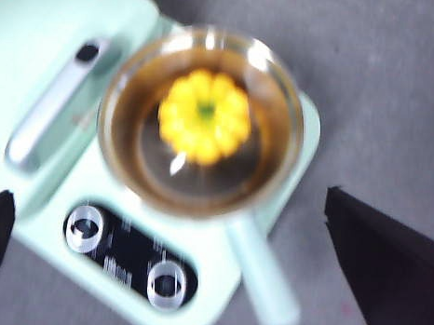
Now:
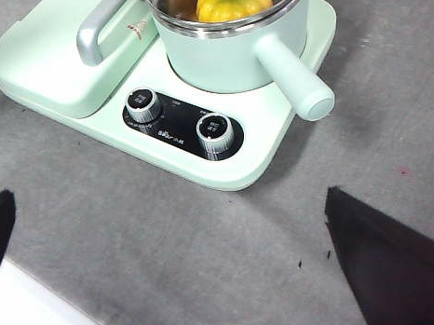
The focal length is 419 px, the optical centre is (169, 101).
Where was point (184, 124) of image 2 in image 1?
[134, 258]
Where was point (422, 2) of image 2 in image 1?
[414, 93]
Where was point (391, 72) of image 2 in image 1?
[360, 186]
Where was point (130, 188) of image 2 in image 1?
[69, 287]
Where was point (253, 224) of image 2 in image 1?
out of view
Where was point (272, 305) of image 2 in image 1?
out of view
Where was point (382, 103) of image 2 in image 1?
hidden
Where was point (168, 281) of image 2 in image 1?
out of view
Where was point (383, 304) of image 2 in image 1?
on the gripper
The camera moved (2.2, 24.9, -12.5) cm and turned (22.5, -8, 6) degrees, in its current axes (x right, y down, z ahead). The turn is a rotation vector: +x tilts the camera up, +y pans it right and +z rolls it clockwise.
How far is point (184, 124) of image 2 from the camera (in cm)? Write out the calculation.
Match in image 1: (134, 258)
Lens distortion: small
Corrected for the turn = (134, 258) rotated by (-22.5, 8, -6) degrees = (223, 493)
Parallax in y = 493 - 124 = 369 px
Pixels from centre = 493 - 101 = 392 px
Depth = (focal length * move down - pixels from centre * move ahead) / parallax = (419 * 24.9 - 392 * (-12.5)) / 369 = (10433.1 - (-4900)) / 369 = 15333.1 / 369 = 41.6 cm
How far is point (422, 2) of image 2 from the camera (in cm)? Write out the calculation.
Match in image 1: (414, 93)
Lens distortion: small
Corrected for the turn = (414, 93) rotated by (-22.5, 8, -6) degrees = (527, 239)
Parallax in y = 239 - 2 = 237 px
Pixels from centre = 239 - 101 = 138 px
Depth = (focal length * move down - pixels from centre * move ahead) / parallax = (419 * 24.9 - 138 * (-12.5)) / 237 = (10433.1 - (-1725)) / 237 = 12158.1 / 237 = 51.3 cm
